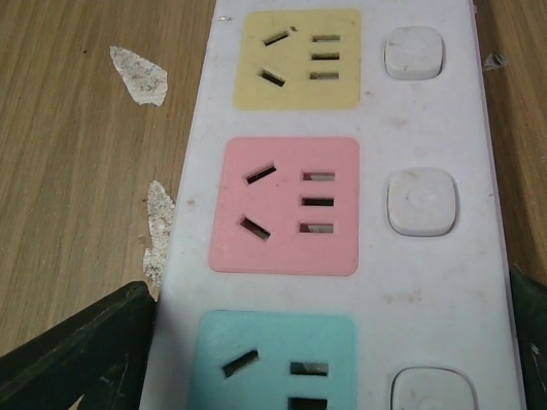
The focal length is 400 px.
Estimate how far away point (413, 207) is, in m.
0.091
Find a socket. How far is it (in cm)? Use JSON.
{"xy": [299, 62], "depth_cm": 11.0}
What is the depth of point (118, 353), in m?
0.077
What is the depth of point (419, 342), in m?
0.080
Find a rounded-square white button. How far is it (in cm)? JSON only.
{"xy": [420, 193], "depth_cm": 9.2}
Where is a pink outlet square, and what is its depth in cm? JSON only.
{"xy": [289, 189], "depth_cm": 9.6}
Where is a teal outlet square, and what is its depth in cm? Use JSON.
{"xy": [267, 361], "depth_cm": 8.1}
